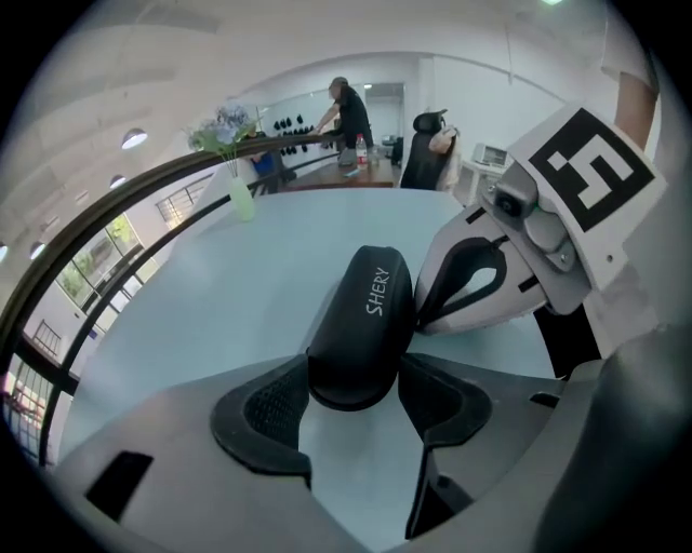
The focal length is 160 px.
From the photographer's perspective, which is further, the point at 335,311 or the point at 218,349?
the point at 218,349

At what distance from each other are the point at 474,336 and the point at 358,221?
0.289 meters

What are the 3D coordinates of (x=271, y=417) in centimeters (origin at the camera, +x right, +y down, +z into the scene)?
(-3.0, 5.5, 4.7)

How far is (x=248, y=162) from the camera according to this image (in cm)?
200.7

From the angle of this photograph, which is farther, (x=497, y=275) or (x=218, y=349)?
(x=218, y=349)

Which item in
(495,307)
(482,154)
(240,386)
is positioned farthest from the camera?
(482,154)

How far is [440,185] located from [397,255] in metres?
1.044

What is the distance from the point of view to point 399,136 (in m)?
3.502

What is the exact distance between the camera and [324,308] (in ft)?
0.610

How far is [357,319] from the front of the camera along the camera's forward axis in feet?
0.328

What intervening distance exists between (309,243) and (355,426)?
10.70 inches

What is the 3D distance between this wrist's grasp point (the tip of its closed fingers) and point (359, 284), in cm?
4.7

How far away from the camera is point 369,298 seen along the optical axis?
0.108 metres

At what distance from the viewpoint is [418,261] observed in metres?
0.233

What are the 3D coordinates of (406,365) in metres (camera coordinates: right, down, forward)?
(0.030, 0.050, 0.080)

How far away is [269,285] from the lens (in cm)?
22.0

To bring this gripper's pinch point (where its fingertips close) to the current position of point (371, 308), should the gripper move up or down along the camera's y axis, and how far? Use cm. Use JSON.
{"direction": "up", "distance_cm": 3.2}

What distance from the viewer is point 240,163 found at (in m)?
1.870

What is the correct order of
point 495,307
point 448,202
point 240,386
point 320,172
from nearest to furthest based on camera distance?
point 240,386 < point 495,307 < point 448,202 < point 320,172

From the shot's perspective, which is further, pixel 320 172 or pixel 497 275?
pixel 320 172

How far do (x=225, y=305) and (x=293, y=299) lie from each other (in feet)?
0.348

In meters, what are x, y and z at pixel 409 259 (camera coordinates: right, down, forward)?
(0.088, -0.023, 0.238)

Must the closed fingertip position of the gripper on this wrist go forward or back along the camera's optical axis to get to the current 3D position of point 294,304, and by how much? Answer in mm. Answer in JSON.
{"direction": "forward", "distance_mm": 84}

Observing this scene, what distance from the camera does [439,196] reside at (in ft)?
1.450

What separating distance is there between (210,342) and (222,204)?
0.705 m

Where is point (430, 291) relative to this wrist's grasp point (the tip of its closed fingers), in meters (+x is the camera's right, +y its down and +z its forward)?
(0.059, -0.040, 0.020)

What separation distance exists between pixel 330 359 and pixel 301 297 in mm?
125
